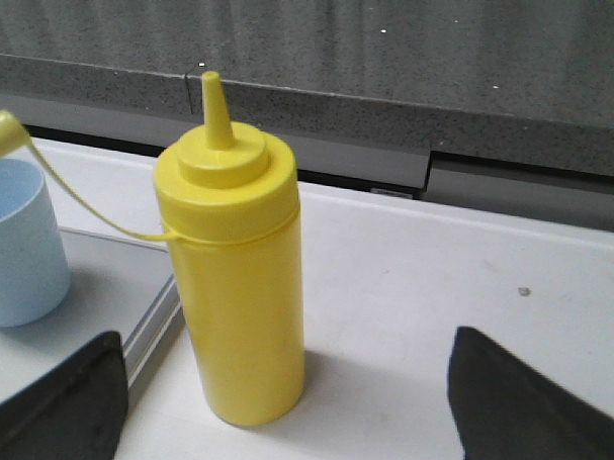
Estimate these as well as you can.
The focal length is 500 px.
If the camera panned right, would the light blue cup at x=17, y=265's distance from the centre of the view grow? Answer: yes
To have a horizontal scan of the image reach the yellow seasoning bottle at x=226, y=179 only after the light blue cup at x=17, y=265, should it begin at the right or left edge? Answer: left
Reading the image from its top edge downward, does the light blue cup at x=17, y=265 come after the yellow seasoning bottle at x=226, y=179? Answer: yes
